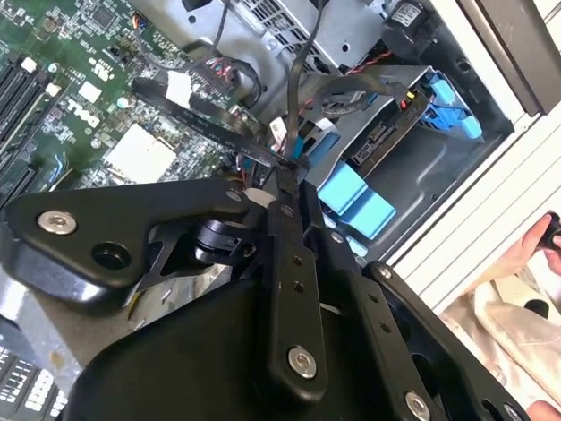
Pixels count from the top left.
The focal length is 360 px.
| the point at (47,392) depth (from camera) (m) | 0.289 |
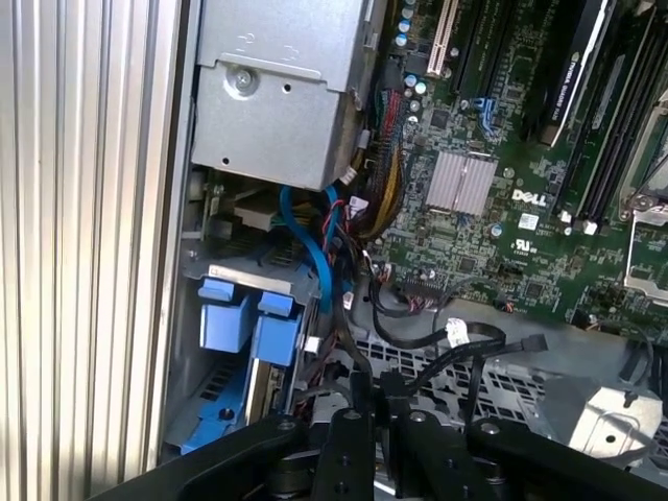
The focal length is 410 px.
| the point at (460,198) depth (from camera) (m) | 0.309 |
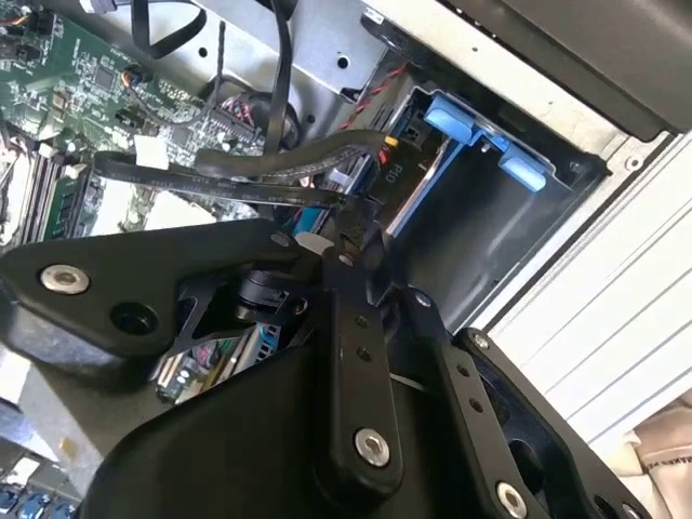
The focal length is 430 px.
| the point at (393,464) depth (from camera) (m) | 0.064 |
